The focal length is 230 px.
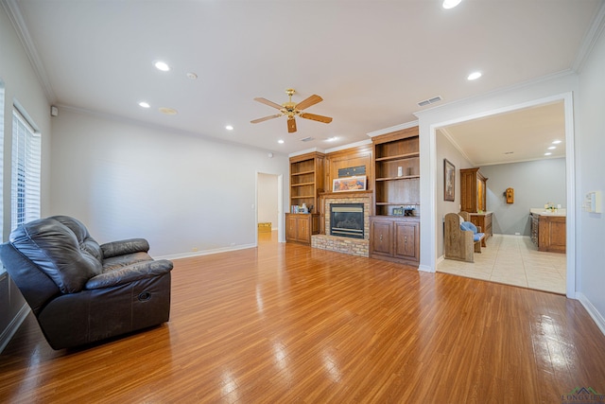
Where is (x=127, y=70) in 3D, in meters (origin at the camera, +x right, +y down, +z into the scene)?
(-2.20, -1.65, 2.85)

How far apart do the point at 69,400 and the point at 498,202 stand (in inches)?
454

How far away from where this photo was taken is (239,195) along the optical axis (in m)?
6.17

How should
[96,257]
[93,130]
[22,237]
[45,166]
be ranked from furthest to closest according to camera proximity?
1. [93,130]
2. [45,166]
3. [96,257]
4. [22,237]

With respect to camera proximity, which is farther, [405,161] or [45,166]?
[405,161]

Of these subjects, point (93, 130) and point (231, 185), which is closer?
point (93, 130)

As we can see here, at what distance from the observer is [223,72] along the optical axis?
9.43 ft

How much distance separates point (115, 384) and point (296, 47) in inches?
127

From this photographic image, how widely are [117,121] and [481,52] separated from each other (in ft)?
19.2

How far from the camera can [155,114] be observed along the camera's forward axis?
428cm

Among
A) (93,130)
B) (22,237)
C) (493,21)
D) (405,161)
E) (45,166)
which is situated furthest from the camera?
(405,161)

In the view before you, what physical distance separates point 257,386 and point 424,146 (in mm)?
4267

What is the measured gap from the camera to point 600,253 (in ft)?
7.17

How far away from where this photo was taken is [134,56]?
8.48ft

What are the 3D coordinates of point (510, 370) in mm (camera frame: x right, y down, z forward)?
(1469, 1186, 1601)

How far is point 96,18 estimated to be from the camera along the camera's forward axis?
6.81 feet

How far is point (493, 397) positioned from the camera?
4.50ft

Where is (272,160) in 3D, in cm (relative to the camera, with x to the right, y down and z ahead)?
(-93, -129, 706)

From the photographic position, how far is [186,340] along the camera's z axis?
6.55 feet

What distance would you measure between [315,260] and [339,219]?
183 cm

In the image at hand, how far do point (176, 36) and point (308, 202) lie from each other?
5.57 meters

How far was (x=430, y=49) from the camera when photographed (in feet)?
8.07

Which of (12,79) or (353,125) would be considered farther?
(353,125)
